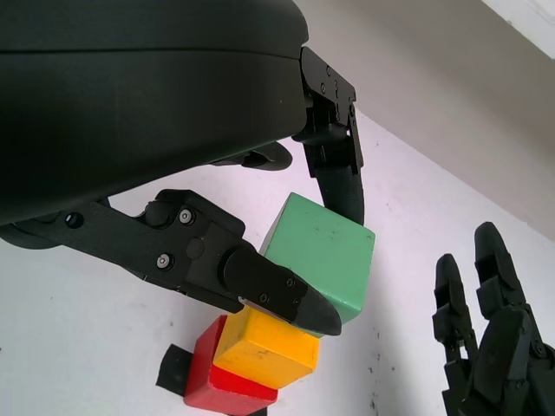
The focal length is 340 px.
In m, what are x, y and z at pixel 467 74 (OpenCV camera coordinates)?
(0.306, -0.210, 0.541)

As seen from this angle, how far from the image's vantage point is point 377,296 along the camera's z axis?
1.174 ft

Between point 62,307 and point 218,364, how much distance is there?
11.2cm

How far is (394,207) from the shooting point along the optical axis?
17.67 inches

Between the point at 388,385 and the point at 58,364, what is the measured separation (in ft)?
0.873

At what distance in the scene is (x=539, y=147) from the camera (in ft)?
2.004

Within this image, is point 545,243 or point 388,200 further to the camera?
point 545,243

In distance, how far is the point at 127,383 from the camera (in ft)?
0.707

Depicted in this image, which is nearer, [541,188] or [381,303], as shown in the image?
[381,303]

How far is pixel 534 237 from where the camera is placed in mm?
615

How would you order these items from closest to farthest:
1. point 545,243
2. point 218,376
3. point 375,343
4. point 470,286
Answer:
point 218,376 < point 375,343 < point 470,286 < point 545,243

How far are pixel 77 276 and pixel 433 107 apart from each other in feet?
1.945

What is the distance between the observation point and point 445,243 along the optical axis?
1.524ft

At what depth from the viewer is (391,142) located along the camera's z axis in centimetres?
52.5

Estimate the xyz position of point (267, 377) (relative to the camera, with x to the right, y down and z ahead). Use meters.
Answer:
(-0.006, 0.101, 0.198)

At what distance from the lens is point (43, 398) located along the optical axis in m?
0.192

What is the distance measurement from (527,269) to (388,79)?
385mm
